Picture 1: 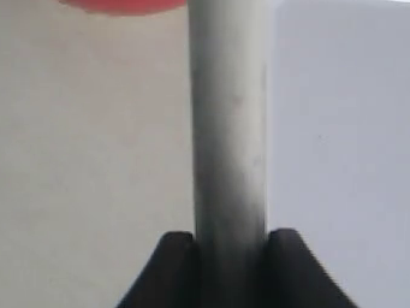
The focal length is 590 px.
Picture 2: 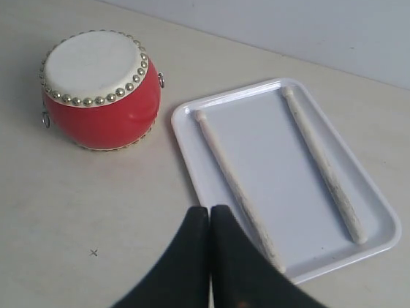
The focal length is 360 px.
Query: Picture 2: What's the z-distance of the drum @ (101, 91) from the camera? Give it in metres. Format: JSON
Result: {"estimate_m": 0.375}
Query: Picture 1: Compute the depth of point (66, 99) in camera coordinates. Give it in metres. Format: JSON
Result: {"estimate_m": 0.283}
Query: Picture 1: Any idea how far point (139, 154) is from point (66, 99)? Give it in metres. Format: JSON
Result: {"estimate_m": 0.044}
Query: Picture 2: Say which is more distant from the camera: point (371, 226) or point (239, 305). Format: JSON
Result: {"estimate": "point (371, 226)"}
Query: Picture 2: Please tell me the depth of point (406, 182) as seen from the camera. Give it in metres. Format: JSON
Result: {"estimate_m": 0.431}
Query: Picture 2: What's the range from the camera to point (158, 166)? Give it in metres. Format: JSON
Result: {"estimate_m": 0.448}
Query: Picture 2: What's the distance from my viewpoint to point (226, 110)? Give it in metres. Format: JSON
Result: {"estimate_m": 0.495}
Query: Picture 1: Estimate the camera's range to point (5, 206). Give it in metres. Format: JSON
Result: {"estimate_m": 0.275}
